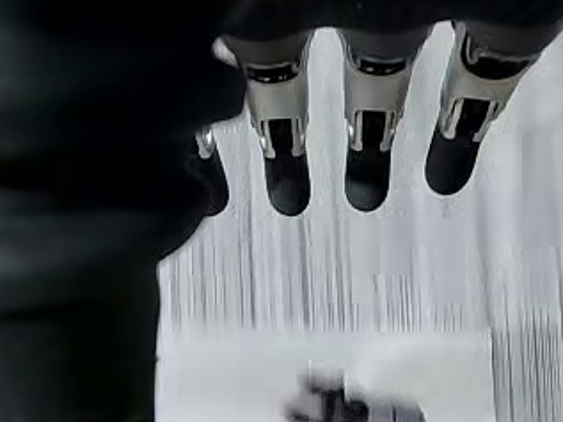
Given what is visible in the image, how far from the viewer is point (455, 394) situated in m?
0.528

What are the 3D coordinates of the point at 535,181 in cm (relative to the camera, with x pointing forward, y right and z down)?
(59.6, 28.9, -3.3)

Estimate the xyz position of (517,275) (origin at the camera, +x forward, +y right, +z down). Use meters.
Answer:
(0.590, 0.272, 0.075)

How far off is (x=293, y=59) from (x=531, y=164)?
0.552 metres

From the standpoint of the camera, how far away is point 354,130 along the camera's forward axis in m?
0.162

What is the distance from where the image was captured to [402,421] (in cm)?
44.0

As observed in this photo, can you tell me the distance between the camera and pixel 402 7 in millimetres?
70

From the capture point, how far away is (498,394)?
1.911ft

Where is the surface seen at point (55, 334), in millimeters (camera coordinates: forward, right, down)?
(52, -22, 12)

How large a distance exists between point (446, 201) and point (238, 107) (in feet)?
2.099

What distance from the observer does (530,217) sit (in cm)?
59.2

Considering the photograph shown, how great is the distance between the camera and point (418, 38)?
110 mm

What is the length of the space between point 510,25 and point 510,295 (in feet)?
1.909

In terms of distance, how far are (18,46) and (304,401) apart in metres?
0.351

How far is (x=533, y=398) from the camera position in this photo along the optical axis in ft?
1.822

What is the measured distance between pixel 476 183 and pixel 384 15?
61.4cm

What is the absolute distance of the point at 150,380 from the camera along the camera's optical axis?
6.1cm
